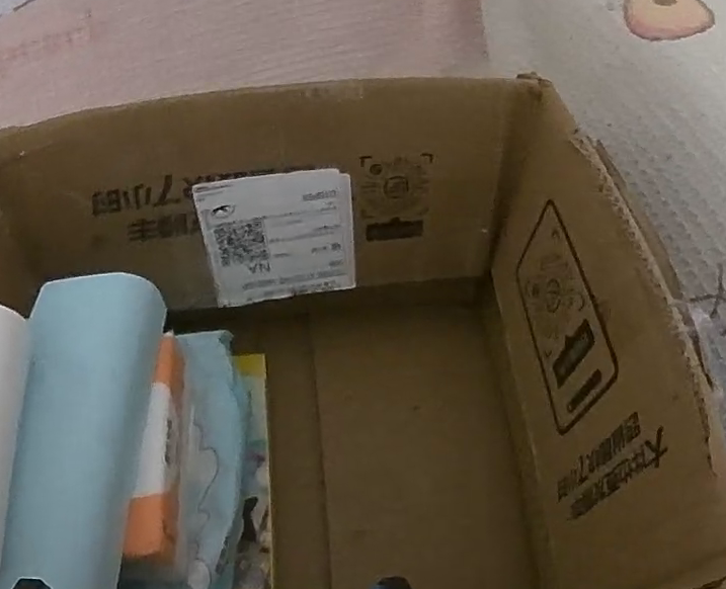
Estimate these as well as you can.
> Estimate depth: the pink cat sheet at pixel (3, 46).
Looks like 44.2 cm.
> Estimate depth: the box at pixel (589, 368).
Looks like 25.4 cm.
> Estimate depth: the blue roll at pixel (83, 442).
Looks like 21.2 cm.
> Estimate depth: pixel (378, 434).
Looks like 36.4 cm.
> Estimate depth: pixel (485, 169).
Looks like 32.1 cm.
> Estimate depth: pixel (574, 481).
Looks like 25.8 cm.
